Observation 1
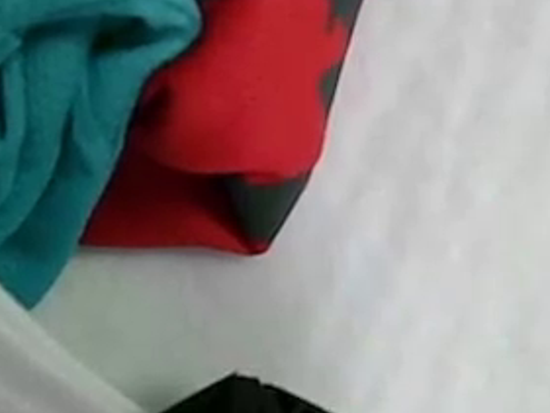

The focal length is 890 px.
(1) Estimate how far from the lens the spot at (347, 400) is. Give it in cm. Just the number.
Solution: 14.6
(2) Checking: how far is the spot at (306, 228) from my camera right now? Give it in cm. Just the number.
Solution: 14.6
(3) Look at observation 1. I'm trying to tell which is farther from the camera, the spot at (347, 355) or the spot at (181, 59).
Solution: spot at (347, 355)
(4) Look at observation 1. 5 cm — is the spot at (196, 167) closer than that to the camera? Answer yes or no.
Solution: No.
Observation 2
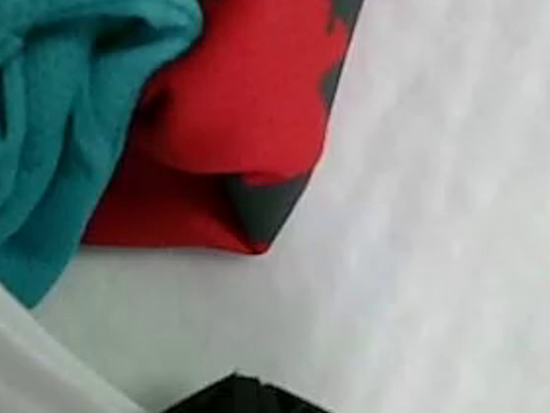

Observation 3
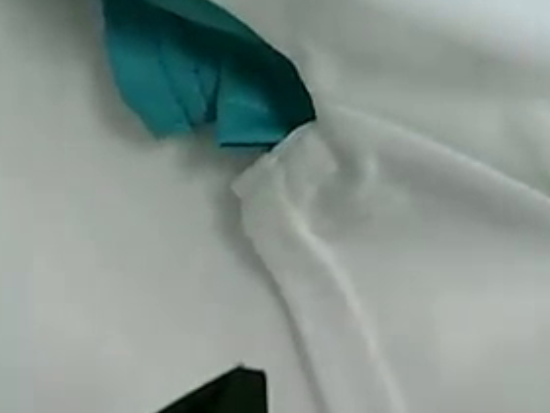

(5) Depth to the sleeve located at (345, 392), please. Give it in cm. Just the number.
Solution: 19.4
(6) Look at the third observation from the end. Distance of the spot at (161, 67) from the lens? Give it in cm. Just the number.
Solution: 11.6
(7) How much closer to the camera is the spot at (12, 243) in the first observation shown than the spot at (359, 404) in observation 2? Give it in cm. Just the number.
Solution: 2.6
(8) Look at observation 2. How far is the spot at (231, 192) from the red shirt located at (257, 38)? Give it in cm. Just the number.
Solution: 2.6
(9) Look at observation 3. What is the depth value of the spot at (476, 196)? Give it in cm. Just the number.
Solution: 18.1
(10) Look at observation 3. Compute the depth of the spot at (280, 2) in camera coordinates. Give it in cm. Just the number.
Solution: 16.2
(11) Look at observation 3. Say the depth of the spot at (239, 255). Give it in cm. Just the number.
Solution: 19.9
